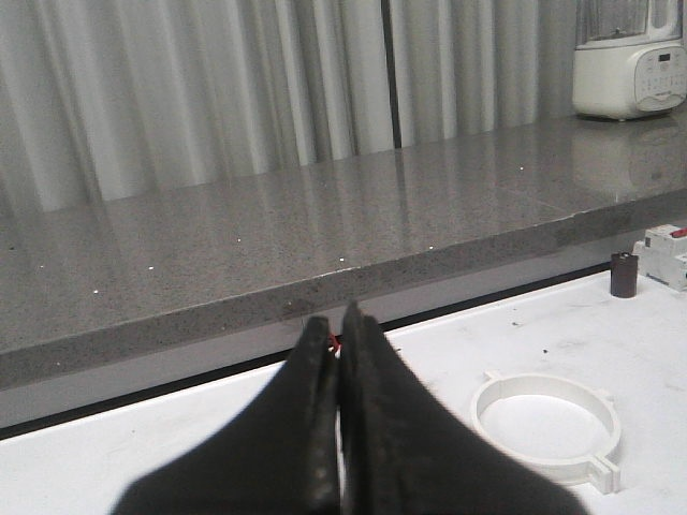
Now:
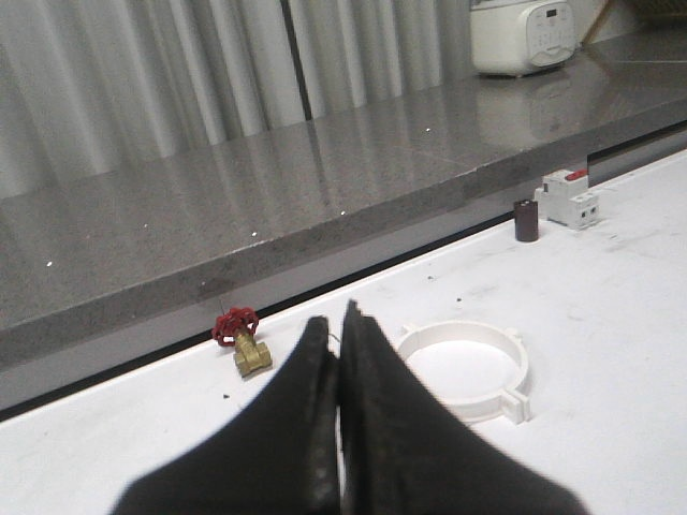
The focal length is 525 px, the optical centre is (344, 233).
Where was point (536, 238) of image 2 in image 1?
[632, 295]
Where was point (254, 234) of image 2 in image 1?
[342, 260]
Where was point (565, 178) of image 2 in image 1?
[670, 234]
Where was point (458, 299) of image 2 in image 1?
[545, 351]
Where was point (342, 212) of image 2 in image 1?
[431, 247]
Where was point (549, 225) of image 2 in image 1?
[647, 282]
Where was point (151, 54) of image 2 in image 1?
[256, 76]
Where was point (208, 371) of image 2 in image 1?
hidden
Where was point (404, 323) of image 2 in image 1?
[486, 369]
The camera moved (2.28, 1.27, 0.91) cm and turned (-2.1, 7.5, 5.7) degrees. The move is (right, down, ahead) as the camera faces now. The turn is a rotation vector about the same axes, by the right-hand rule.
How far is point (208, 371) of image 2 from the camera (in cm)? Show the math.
In image 1: hidden, so can't triangulate
Depth by eye ≈ 55.4 cm
